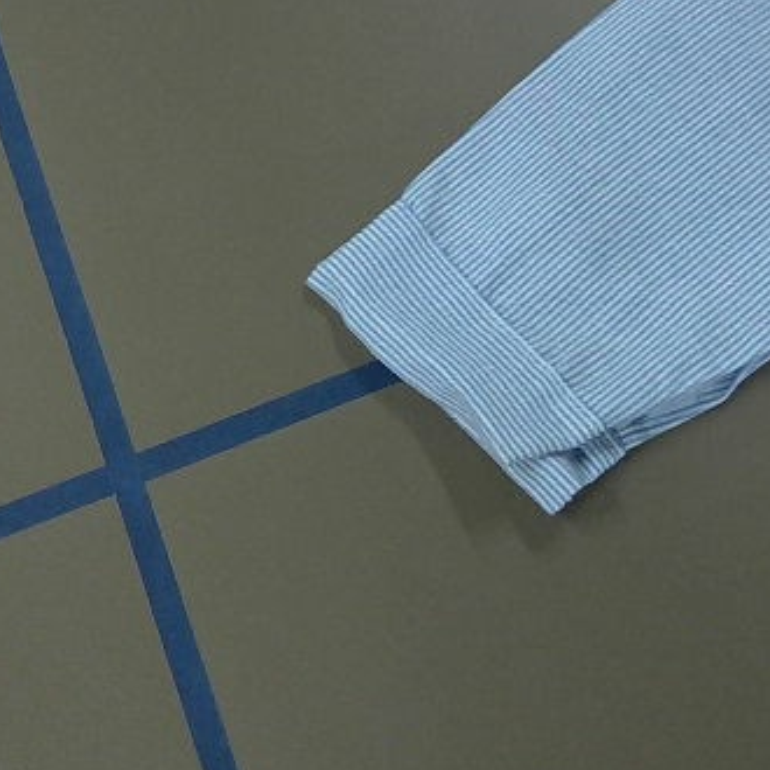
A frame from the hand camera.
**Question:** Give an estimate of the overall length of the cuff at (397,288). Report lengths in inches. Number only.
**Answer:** 4.4

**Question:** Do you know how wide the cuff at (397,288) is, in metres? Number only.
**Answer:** 0.037

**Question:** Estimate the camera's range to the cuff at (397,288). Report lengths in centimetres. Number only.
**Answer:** 36.4

